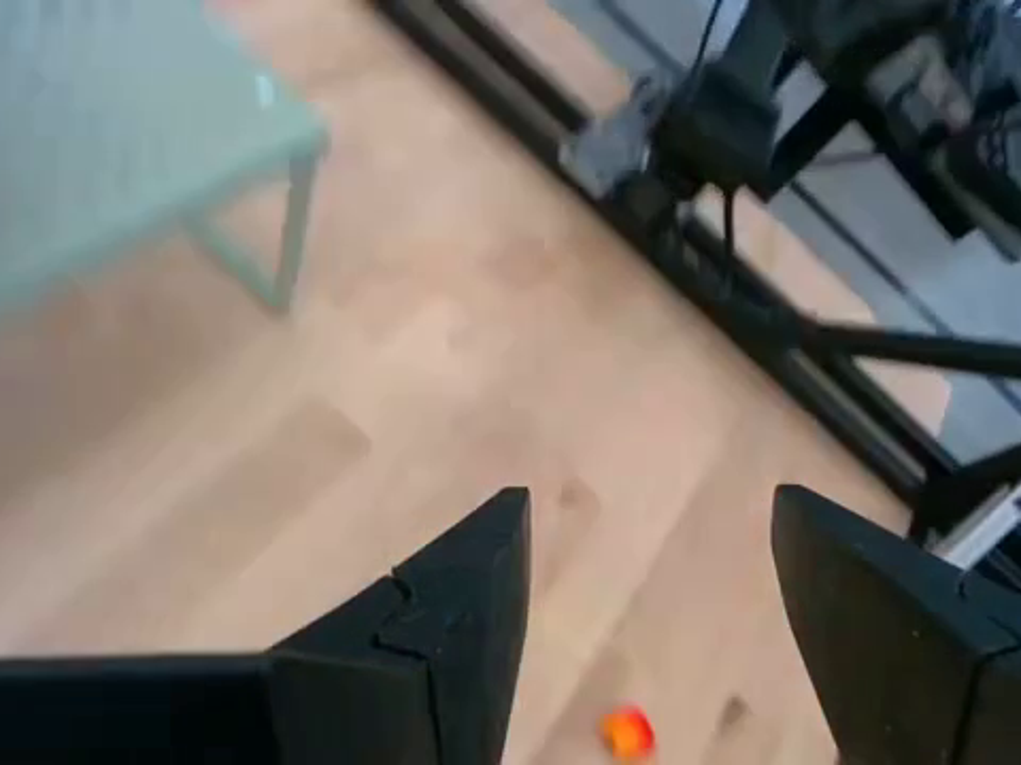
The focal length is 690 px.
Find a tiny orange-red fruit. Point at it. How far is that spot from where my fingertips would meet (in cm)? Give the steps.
Where the fingertips would meet: pixel (648, 509), depth ≈ 11.0 cm
Tiny orange-red fruit: pixel (630, 732), depth ≈ 38.8 cm
Ahead = object depth − fingertip depth = 38.8 − 11.0 = 27.8 cm
Right of the fingertips ≈ 1.6 cm
Down from the fingertips ≈ 17.5 cm
Distance = √(ahead² + right² + down²) = √(27.8² + 1.6² + 17.5²) = 32.9 cm
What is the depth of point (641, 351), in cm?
54.1
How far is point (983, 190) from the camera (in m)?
0.782
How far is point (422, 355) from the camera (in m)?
0.452
